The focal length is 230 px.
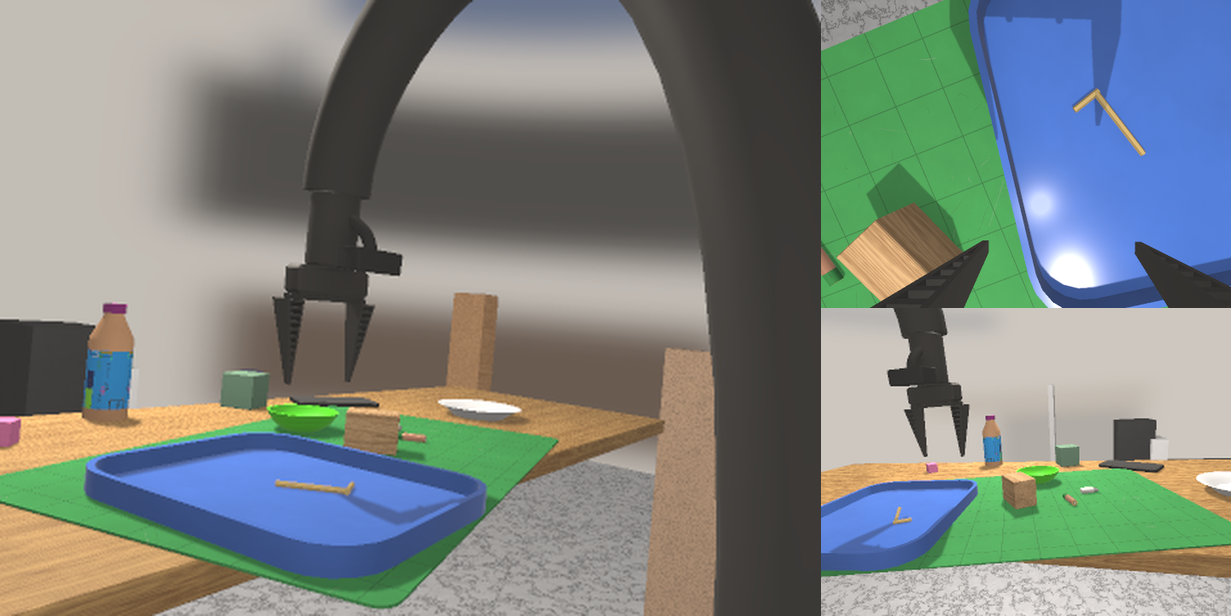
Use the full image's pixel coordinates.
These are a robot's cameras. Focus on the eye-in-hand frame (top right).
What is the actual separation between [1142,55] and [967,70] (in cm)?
15.6

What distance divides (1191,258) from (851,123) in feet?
1.105

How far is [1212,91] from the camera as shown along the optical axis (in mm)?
188

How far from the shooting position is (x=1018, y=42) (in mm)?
206

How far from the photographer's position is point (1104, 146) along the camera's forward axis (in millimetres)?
203

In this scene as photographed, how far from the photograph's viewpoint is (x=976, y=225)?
0.736ft

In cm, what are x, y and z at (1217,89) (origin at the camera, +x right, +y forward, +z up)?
(17.0, 18.7, 5.8)

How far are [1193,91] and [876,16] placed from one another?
55.37 inches

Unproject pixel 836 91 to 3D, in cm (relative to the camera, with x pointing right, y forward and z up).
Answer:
(-16.9, 23.2, 5.6)

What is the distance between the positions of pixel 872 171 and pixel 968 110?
106 mm

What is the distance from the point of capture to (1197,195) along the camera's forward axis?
0.195m

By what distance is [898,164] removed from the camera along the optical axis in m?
0.229

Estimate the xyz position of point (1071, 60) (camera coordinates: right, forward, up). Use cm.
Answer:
(4.1, 20.1, 8.3)

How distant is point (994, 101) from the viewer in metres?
0.193

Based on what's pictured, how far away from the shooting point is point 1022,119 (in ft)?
0.688

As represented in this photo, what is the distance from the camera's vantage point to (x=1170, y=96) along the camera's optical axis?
0.632 feet
